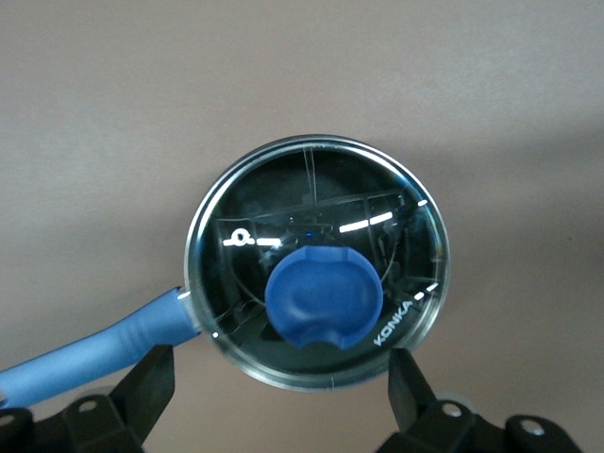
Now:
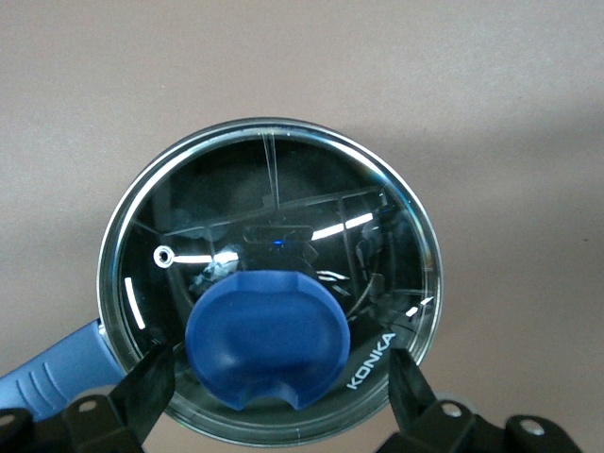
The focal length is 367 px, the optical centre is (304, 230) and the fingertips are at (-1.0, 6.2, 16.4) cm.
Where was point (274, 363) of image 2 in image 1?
[326, 314]
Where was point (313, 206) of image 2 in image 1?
[343, 204]
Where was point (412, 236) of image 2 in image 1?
[426, 231]
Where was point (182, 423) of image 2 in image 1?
[243, 368]
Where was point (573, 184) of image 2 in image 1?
[560, 191]
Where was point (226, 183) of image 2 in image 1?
[272, 184]
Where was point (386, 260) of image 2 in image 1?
[402, 251]
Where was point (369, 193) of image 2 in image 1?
[390, 195]
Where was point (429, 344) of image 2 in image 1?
[434, 323]
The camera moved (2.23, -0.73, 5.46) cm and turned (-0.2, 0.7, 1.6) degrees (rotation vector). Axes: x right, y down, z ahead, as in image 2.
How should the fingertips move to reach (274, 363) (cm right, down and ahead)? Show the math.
Match in image 1: (326, 314)
Lens distortion: small
Without the rotation = (326, 314) rotated by (0.2, -0.7, -1.6) degrees = (324, 312)
Disparity in y = 312 − 363 = -51 px
Pixels from centre = 312 − 230 = 82 px
Depth = (focal length × move down − pixels from centre × move ahead) ÷ disparity = (367 × (-0.73) − 82 × 5.46) ÷ (-51) = (-267.91 − 447.72) ÷ (-51) = -715.63 ÷ (-51) = 14.0 cm
Right of the camera = (x − centre x) × depth ÷ focal length = (274 − 304) × 14.0 ÷ 367 = -1.1 cm
Down from the camera = (y − centre y) × depth ÷ focal length = (363 − 230) × 14.0 ÷ 367 = 5.1 cm
From the fingertips = (right, down, depth) − fingertips = (-1.1, 5.1, 14.0) − (-1.0, 6.2, 16.4) = (-0.1, -1.1, -2.4) cm
Between the fingers? maybe
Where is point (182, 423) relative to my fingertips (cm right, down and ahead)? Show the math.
Match in image 1: (243, 368)
Lens distortion: small
Without the rotation = (243, 368) rotated by (0.2, -0.7, -1.6) degrees = (242, 369)
Disparity in x = 242 − 182 = 60 px
Pixels from centre = 242 − 304 = -62 px
Depth = (focal length × move right − pixels from centre × move ahead) ÷ disparity = (367 × 2.23 − (-62) × 5.46) ÷ 60 = (818.41 − (-338.52)) ÷ 60 = 1156.93 ÷ 60 = 19.3 cm
Right of the camera ≈ -6.5 cm
Down from the camera ≈ 10.3 cm
From the fingertips = (right, down, depth) − fingertips = (-6.5, 10.3, 19.3) − (-1.0, 6.2, 16.4) = (-5.5, 4.1, 2.9) cm
Between the fingers? no
